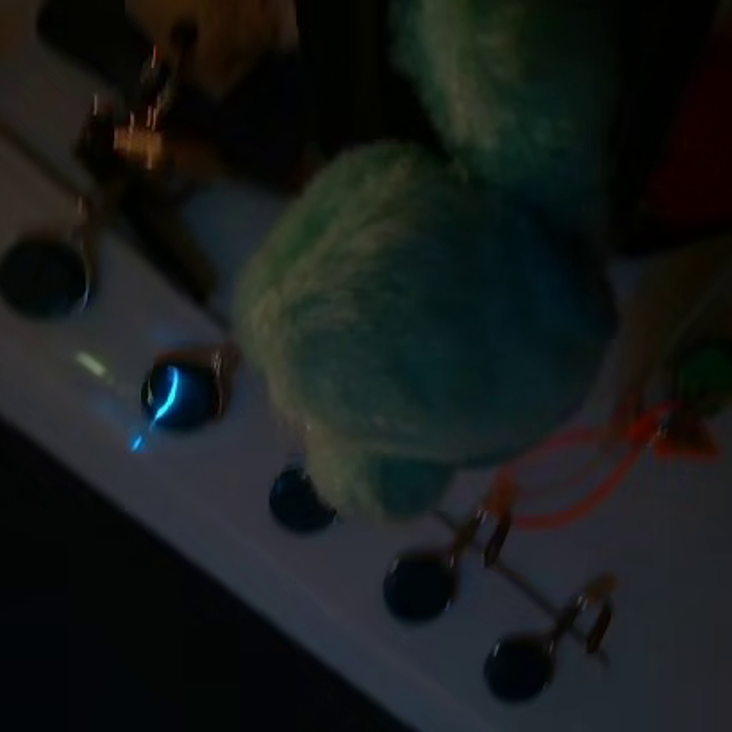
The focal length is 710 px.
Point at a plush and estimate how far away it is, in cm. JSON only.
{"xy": [429, 322], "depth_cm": 6.3}
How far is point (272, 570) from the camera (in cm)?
21.3
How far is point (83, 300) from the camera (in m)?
0.179
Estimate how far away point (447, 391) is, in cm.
6.5
